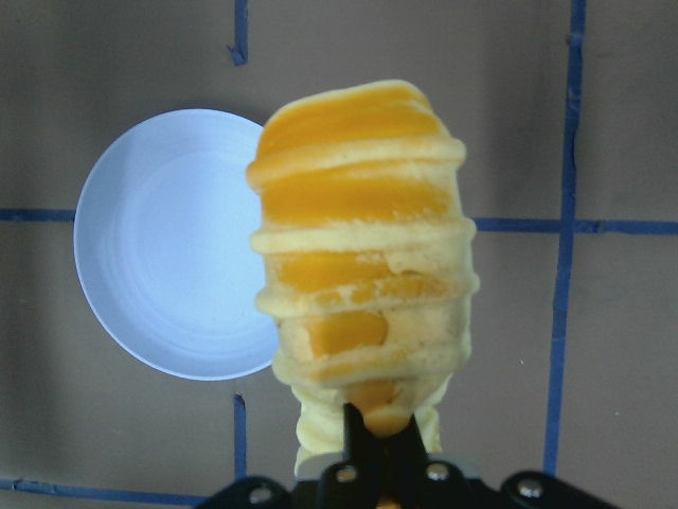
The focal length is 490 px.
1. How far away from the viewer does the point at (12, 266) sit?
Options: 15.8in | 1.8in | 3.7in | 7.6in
15.8in
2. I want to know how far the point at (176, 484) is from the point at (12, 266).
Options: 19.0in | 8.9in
8.9in
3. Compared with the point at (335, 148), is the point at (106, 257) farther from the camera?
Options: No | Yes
Yes
